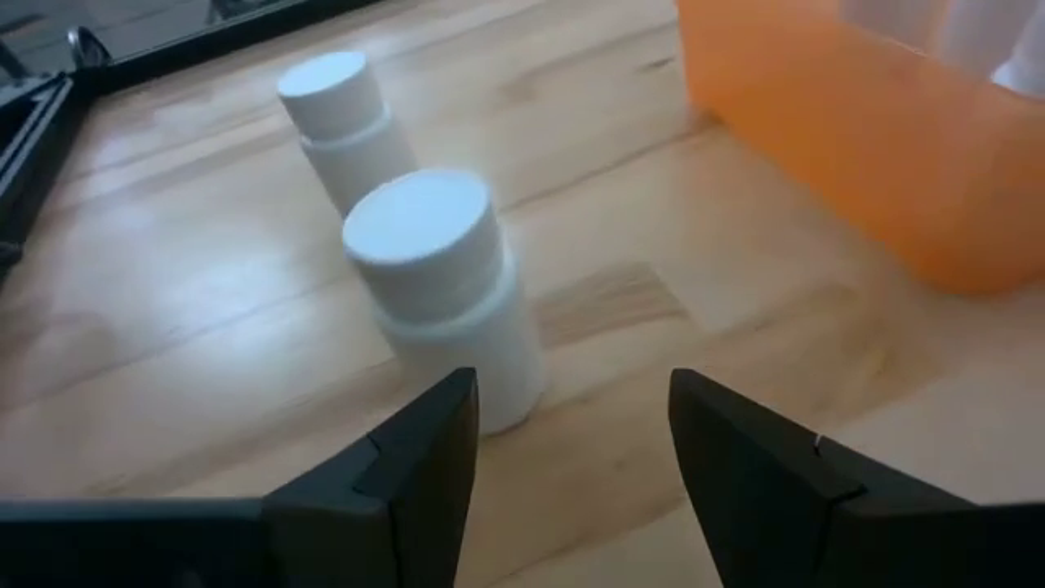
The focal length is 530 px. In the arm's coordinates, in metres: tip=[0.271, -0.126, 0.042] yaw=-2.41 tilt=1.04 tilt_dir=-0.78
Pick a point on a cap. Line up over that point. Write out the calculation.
Cap: pixel (332, 98)
Where the gripper would land: (584, 484)
Error right in the image ≈ -0.079 m
Error up in the image ≈ 0.120 m
Image right, in the arm's axes = (cos(yaw), sin(yaw)) = (cos(-2.41), sin(-2.41)) = (-0.744, -0.668)
Image up, in the arm's axes = (-sin(yaw), cos(yaw)) = (0.668, -0.744)
Move = error right * image right + error up * image up = -0.079 * (-0.744, -0.668) + 0.120 * (0.668, -0.744) = (0.139, -0.037) m
Goal = tip + move = (0.271, -0.126) + (0.139, -0.037) = (0.410, -0.163) m
Length of the move = sqrt(0.139^2 + (-0.037)^2) = 0.144 m
Lined up before moving (within 0.02 m)? 0.144 >= 0.02, so no
